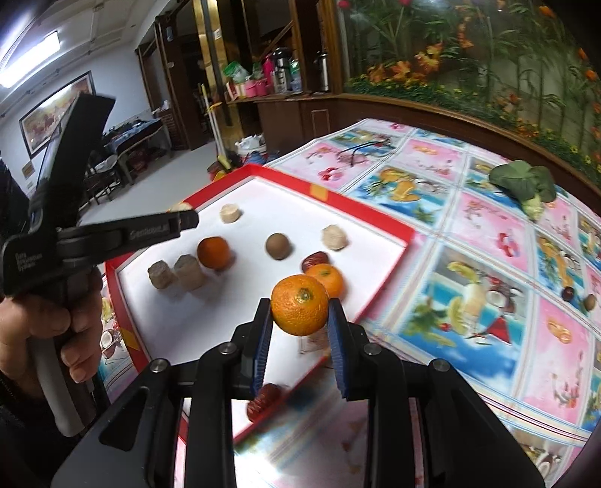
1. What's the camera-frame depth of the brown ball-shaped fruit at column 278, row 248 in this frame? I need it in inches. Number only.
8.4
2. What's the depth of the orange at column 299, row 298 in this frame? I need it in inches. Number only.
4.1
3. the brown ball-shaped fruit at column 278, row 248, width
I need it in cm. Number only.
2.3
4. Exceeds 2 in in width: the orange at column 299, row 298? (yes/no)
No
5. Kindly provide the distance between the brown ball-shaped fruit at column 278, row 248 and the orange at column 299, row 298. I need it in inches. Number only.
4.4
